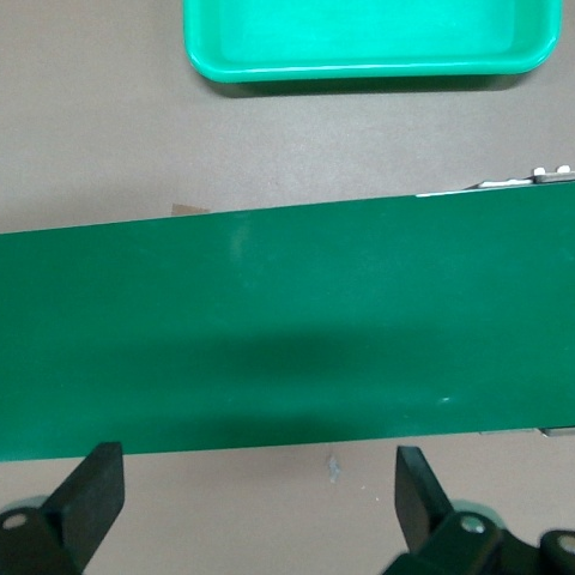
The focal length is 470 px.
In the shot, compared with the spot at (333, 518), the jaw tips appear higher.
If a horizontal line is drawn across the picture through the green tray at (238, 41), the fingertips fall below it.
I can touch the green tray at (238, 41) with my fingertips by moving 3 cm left, 22 cm up and 20 cm forward.
